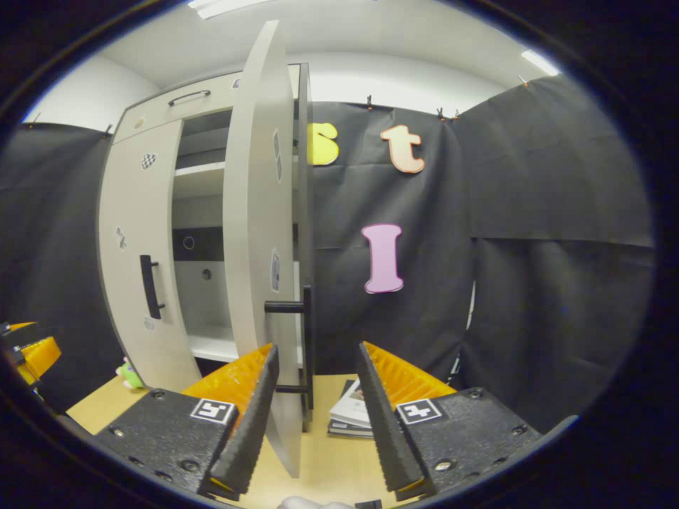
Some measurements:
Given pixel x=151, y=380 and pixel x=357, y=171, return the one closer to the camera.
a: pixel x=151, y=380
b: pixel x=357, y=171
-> a
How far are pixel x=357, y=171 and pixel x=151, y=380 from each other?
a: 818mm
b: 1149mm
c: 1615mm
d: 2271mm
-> b
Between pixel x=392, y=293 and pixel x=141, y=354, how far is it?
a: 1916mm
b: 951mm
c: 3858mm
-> b
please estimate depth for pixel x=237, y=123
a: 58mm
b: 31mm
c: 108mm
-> c
